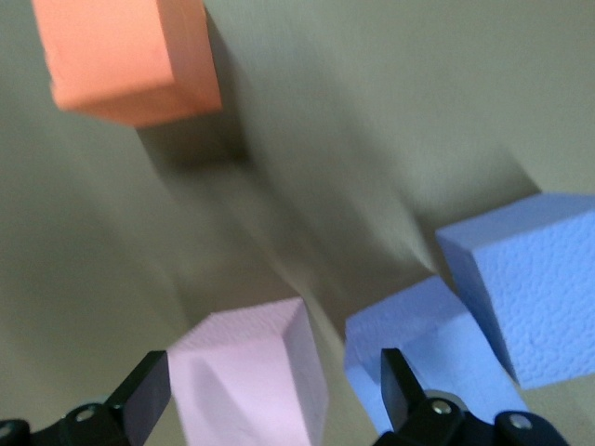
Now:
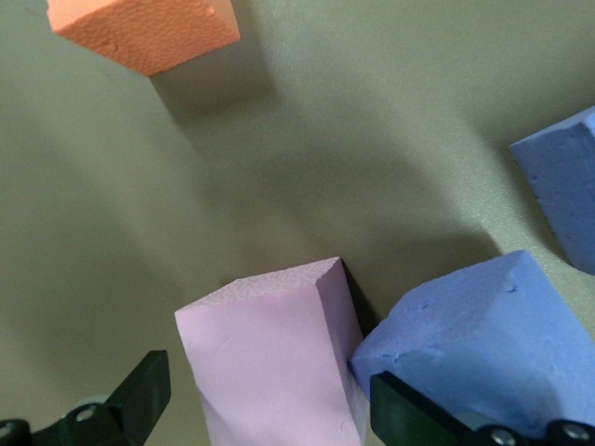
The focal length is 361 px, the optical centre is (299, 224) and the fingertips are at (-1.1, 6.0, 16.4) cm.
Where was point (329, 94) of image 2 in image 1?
[295, 167]
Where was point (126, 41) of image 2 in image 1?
[119, 107]
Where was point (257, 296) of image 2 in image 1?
[234, 344]
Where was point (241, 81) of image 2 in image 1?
[219, 145]
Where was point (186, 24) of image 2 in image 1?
[174, 101]
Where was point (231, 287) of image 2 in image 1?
[209, 327]
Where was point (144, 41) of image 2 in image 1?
[134, 108]
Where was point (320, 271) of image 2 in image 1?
[285, 317]
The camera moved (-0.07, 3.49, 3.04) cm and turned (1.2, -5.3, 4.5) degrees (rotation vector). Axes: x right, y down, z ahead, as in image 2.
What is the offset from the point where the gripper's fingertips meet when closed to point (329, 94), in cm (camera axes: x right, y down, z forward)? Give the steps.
Same point in image 1: (295, 167)
Lens distortion: small
Without the rotation = (295, 167) rotated by (-1.2, 5.3, -4.5) degrees = (324, 174)
Parallax in y = 174 - 94 = 80 px
Pixels from centre = 174 - 224 = -50 px
Depth = (focal length * move down - pixels from centre * move ahead) / parallax = (361 * 3.49 - (-50) * 3.04) / 80 = (1259.89 - (-152)) / 80 = 1411.89 / 80 = 17.6 cm
Right of the camera = (x - centre x) * depth / focal length = (329 - 299) * 17.6 / 361 = 1.5 cm
Down from the camera = (y - centre y) * depth / focal length = (94 - 224) * 17.6 / 361 = -6.3 cm
From the fingertips = (right, down, depth) - fingertips = (1.5, -6.3, 17.6) - (-1.1, 6.0, 16.4) = (2.6, -12.3, 1.2) cm
Is that point where the fingertips would close? no
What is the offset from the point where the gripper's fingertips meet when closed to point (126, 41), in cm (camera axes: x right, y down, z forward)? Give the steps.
Same point in image 1: (119, 107)
Lens distortion: small
Without the rotation = (119, 107) rotated by (-1.2, 5.3, -4.5) degrees = (152, 132)
Parallax in y = 132 - 41 = 91 px
Pixels from centre = 132 - 224 = -92 px
Depth = (focal length * move down - pixels from centre * move ahead) / parallax = (361 * 3.49 - (-92) * 3.04) / 91 = (1259.89 - (-279.68)) / 91 = 1539.57 / 91 = 16.9 cm
Right of the camera: about -8.2 cm
Down from the camera: about -8.7 cm
From the fingertips = (right, down, depth) - fingertips = (-8.2, -8.7, 16.9) - (-1.1, 6.0, 16.4) = (-7.1, -14.7, 0.5) cm
Is that point where the fingertips would close? no
